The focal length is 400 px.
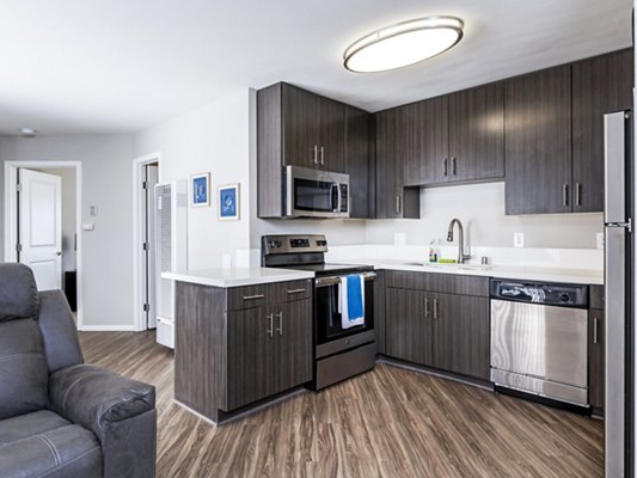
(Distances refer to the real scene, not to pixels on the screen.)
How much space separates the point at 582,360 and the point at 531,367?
0.32m

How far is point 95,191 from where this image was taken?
4.89 meters

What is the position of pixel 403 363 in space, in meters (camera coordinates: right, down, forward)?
(0.75, 1.10, 3.57)

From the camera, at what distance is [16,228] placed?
4.85 m

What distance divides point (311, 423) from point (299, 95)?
251cm

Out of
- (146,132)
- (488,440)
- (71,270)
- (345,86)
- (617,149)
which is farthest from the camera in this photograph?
(71,270)

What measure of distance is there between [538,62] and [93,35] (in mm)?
2989

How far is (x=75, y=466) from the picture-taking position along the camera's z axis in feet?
4.17

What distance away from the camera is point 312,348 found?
2947 millimetres

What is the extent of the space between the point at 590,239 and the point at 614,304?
5.49 feet

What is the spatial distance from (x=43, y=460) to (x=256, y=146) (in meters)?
2.63

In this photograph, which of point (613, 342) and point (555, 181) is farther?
point (555, 181)

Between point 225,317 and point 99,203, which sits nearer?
point 225,317

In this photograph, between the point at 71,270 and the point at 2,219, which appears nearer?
the point at 2,219

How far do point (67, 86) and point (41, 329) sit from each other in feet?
7.82

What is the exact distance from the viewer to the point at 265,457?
6.93ft

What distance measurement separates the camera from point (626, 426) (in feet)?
5.39

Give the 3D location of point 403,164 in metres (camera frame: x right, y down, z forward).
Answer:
(0.80, -0.71, 3.83)

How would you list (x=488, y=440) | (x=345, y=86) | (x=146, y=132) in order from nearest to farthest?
(x=488, y=440)
(x=345, y=86)
(x=146, y=132)

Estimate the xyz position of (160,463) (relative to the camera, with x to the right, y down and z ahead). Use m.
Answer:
(-0.81, 1.15, 2.05)

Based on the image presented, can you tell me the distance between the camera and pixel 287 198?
10.4 feet

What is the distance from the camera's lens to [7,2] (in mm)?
2064

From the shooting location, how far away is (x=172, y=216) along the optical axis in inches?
158
